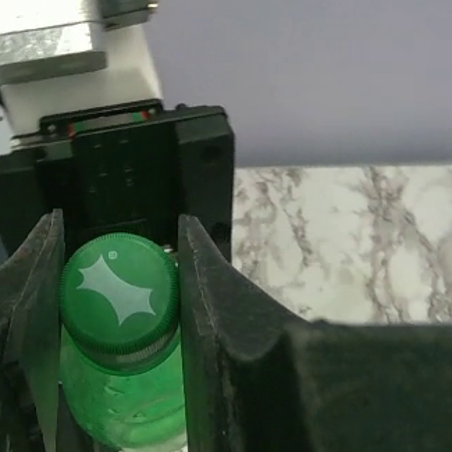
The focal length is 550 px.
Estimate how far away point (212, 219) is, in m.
0.216
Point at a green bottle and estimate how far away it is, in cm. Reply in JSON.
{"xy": [121, 349], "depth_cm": 12.0}
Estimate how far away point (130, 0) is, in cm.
17.3
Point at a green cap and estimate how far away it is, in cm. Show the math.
Pixel: (121, 277)
Opposite edges: (119, 234), (119, 370)
Size in the image = 370 - 234 = 136 px
True size ~ 3.1 cm
Depth = focal length * true size / size in the image = 550 * 3.1 / 136 = 12.5 cm
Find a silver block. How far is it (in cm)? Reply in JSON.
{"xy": [41, 29], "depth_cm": 16.5}
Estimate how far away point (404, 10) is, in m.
0.705
